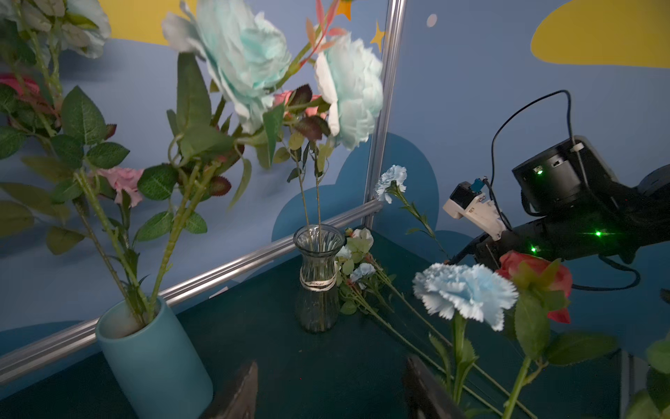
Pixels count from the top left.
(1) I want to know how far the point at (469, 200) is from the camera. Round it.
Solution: 34 centimetres
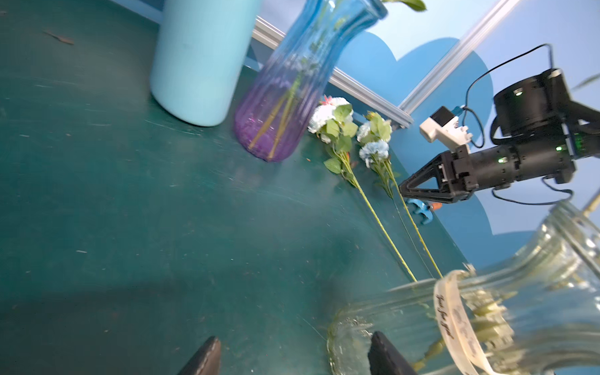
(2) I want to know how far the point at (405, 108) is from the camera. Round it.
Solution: 78 centimetres
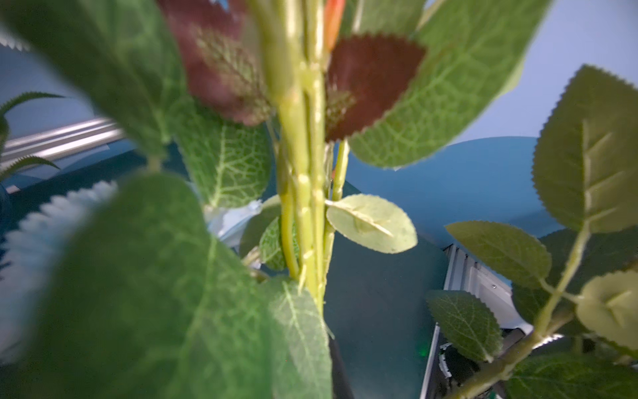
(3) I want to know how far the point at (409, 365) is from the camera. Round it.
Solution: 40 centimetres
